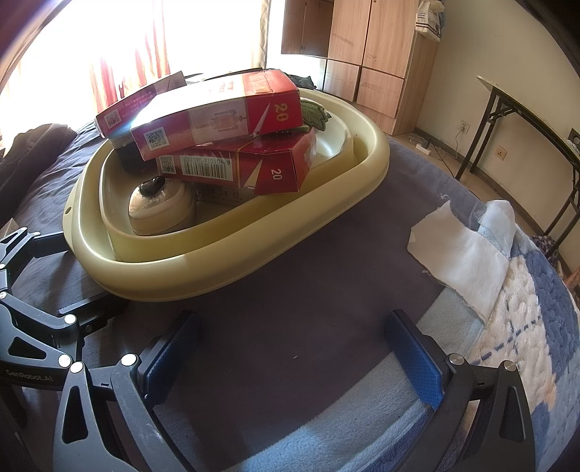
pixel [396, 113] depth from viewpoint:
44.0 inches
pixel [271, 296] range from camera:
4.6 inches
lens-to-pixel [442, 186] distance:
6.9 inches
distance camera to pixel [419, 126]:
53.4 inches
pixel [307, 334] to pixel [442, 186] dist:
7.4 inches
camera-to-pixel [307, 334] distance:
4.1 inches
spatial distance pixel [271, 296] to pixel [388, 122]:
61.5 inches
